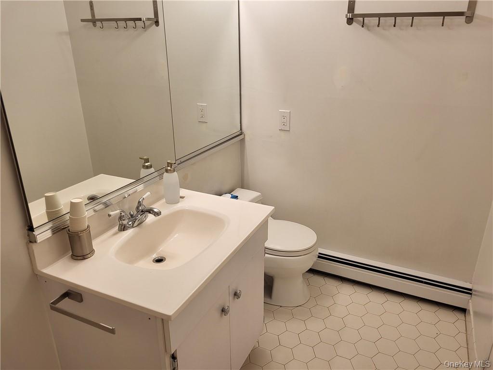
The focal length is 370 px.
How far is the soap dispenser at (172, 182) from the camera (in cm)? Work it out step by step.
Edge pixels: (168, 160), (172, 204)
True span ~ 19.9 cm
Span in the image = sqrt((172 - 168)**2 + (204 - 160)**2) = 44 px
Distance from the camera = focal length * true span / span in the image = 370 * 19.9 / 44 = 167.3 cm
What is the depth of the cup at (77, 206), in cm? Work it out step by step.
Edge pixels: (77, 198), (77, 217)
True span ~ 6.7 cm
Span in the image = 217 - 198 = 19 px
Distance from the camera = focal length * true span / span in the image = 370 * 6.7 / 19 = 130.5 cm
